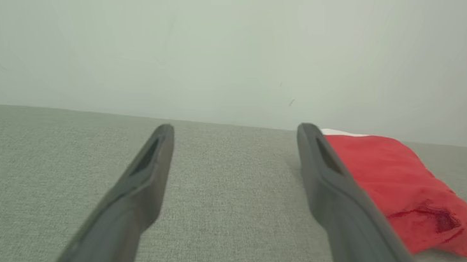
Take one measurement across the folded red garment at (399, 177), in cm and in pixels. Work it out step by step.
True size ≈ 15.8 cm
Endpoints: (367, 135), (460, 255)
Size in pixels = sqrt((460 - 367)^2 + (255 - 135)^2) = 152 px
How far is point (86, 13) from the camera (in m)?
0.56
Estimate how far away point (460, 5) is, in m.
0.63
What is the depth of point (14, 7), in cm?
54.3
